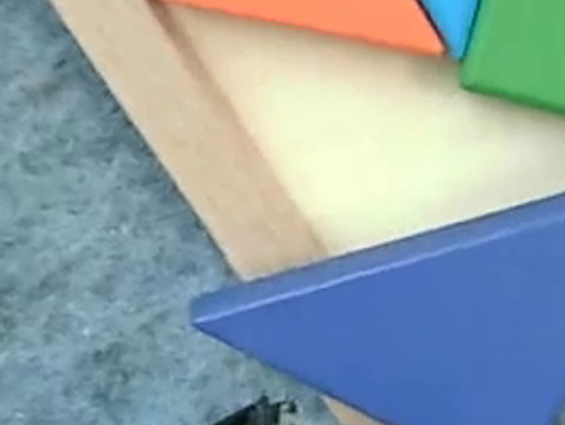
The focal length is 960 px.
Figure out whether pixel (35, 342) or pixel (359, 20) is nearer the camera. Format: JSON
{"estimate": "pixel (359, 20)"}
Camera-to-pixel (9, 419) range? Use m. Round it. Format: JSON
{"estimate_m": 0.15}
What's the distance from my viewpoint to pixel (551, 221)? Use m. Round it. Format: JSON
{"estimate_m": 0.11}
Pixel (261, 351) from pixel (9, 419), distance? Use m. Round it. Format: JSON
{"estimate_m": 0.05}
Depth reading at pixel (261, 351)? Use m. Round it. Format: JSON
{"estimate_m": 0.12}
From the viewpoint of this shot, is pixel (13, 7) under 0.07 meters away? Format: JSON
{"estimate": false}
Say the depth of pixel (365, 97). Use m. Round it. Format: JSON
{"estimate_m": 0.13}
